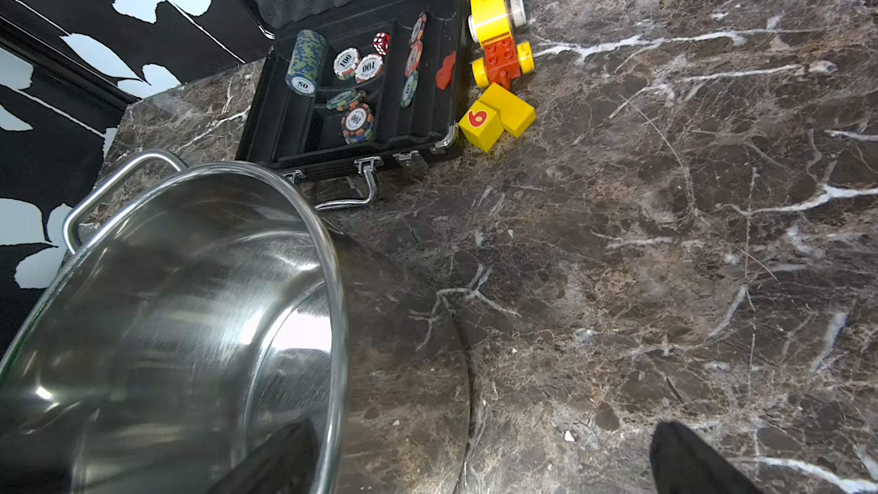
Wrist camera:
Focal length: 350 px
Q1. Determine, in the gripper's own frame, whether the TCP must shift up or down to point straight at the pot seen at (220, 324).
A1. Down.

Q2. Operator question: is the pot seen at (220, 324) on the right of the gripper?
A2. No.

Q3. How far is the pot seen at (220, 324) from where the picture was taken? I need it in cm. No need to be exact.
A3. 30 centimeters.

